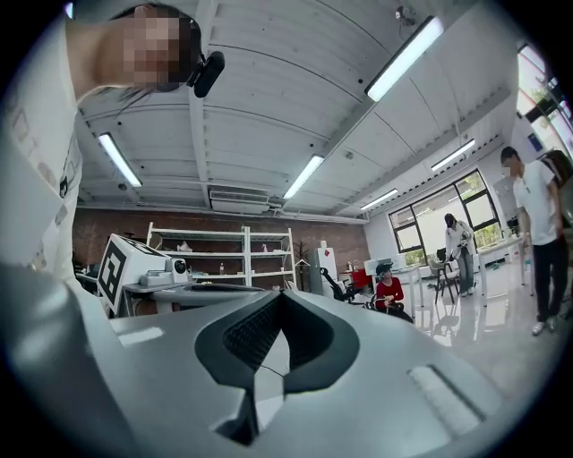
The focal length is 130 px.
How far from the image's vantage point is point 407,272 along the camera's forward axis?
5.204 feet

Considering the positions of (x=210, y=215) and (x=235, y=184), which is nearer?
(x=235, y=184)

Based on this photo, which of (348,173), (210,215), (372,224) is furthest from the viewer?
(372,224)

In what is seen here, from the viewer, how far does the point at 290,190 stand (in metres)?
2.499

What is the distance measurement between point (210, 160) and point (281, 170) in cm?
128.2

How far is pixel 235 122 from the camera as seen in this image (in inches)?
57.17

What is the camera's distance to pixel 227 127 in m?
1.504

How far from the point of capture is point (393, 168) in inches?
98.31

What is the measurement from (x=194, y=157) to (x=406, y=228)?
6191mm

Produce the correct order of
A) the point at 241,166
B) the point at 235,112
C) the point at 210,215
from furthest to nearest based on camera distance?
the point at 210,215 → the point at 241,166 → the point at 235,112

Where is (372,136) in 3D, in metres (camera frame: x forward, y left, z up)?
(1.749, -1.424, 1.432)

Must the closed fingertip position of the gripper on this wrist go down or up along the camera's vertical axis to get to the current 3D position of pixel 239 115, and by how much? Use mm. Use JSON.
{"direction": "up", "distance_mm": 1410}

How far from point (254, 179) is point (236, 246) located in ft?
5.281

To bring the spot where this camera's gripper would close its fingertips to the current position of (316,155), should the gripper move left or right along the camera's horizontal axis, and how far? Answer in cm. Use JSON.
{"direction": "right", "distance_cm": 44.0}

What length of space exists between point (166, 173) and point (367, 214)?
6.259 metres

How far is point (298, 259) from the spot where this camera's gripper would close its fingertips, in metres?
3.663

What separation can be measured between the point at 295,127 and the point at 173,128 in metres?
1.682

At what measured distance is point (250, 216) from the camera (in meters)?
3.452

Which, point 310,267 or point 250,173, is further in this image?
point 310,267

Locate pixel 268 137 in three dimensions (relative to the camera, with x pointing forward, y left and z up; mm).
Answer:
(1757, 247, 1260)

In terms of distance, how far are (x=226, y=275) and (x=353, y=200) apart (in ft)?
12.250

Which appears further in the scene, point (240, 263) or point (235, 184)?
point (240, 263)

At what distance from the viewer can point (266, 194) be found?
3.095m

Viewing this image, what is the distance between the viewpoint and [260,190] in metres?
2.749

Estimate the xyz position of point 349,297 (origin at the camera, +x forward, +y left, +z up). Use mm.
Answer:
(2419, -1312, -1493)

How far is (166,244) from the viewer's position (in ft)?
8.007

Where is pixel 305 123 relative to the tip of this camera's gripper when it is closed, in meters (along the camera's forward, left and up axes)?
(1.484, -0.286, 1.423)
